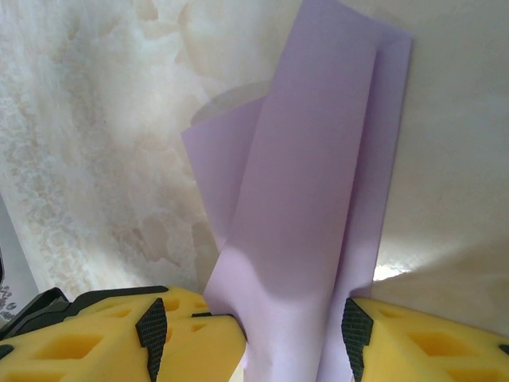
tool-frame move to the paper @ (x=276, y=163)	0.3 in to the right, then 1.4 in up, then 1.1 in forward
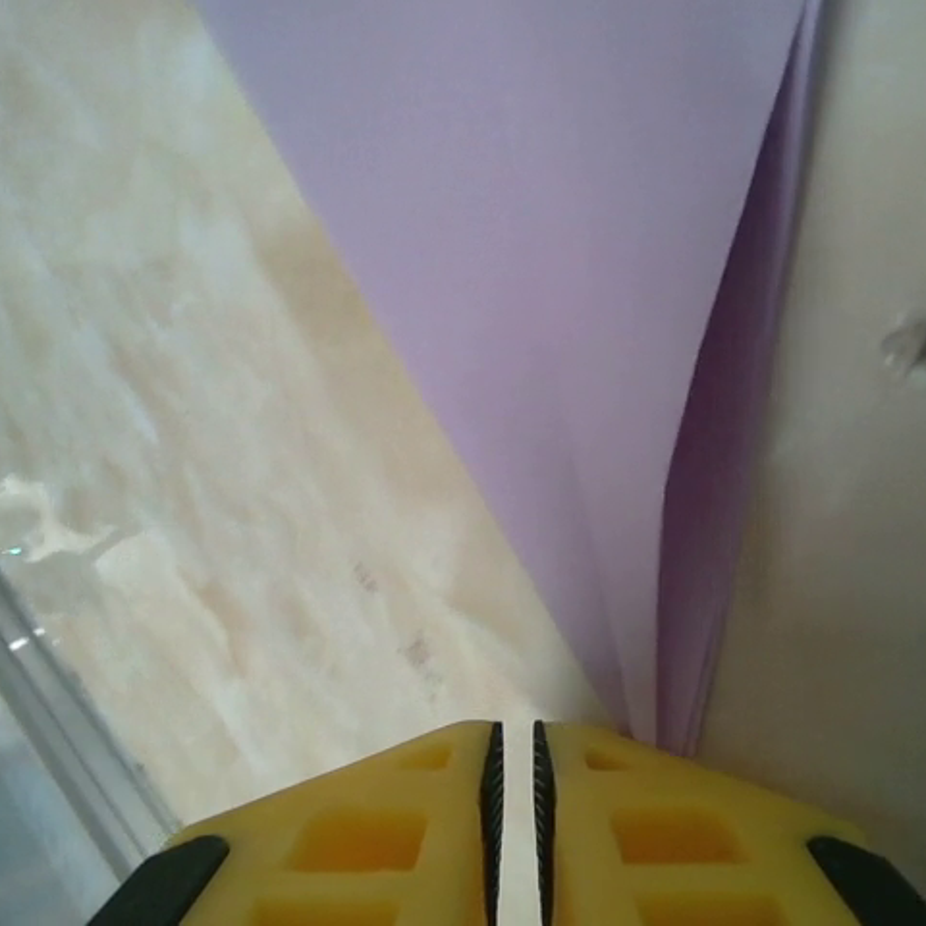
tool-frame move to the paper @ (x=521, y=168)	0.0 in to the right, then 2.6 in up, then 0.6 in forward
